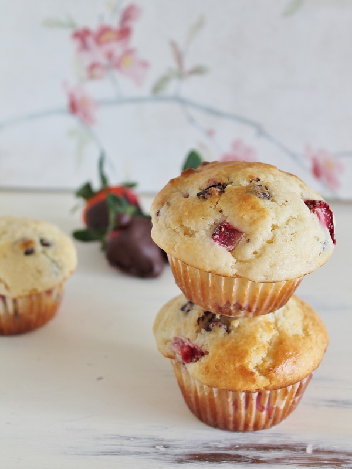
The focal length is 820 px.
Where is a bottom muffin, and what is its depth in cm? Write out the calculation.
Position in the image: (242, 360)
Edge pixels: (159, 350), (317, 366)
Apparent size = sqrt((317 - 159)**2 + (366 - 350)**2) = 159 px
True size ~ 6.6 cm
Depth = focal length * true size / apparent size = 820 * 6.6 / 159 = 34.0 cm
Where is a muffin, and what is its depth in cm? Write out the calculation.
Position in the image: (240, 235)
Edge pixels: (152, 223), (332, 245)
Apparent size = sqrt((332 - 152)**2 + (245 - 223)**2) = 181 px
True size ~ 7.2 cm
Depth = focal length * true size / apparent size = 820 * 7.2 / 181 = 32.6 cm
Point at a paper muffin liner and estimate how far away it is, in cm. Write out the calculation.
Position in the image: (238, 403)
Edge pixels: (184, 397), (293, 409)
Apparent size = sqrt((293 - 184)**2 + (409 - 397)**2) = 110 px
True size ~ 4.6 cm
Depth = focal length * true size / apparent size = 820 * 4.6 / 110 = 34.3 cm
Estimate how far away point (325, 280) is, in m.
0.466
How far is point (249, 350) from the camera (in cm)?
33.6
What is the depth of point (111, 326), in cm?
42.2
